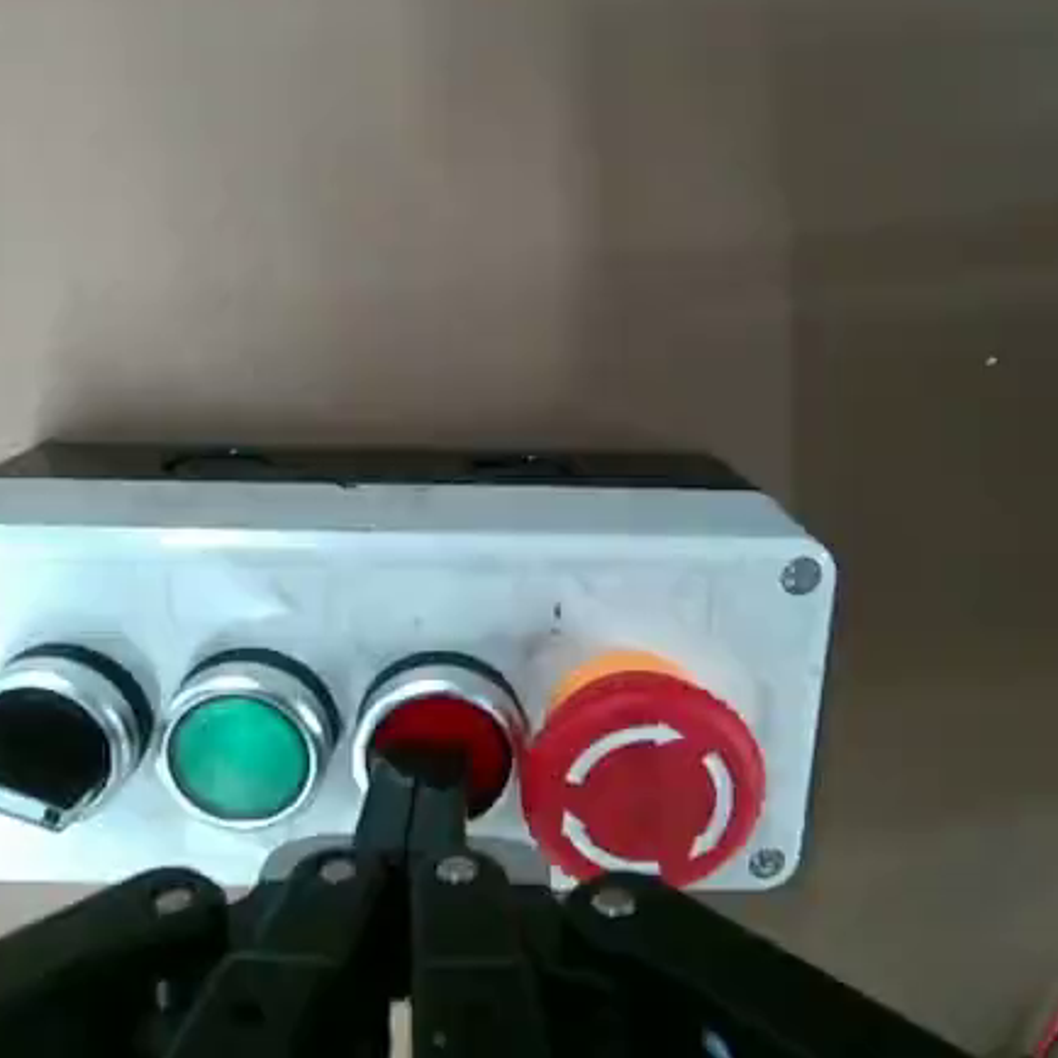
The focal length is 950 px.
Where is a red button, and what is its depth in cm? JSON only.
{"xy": [644, 773], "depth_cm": 14.8}
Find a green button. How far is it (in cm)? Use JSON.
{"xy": [237, 754], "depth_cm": 15.8}
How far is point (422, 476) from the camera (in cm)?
20.2
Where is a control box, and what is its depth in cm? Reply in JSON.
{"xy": [149, 656], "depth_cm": 16.5}
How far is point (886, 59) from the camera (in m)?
0.203
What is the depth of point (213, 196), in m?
0.209
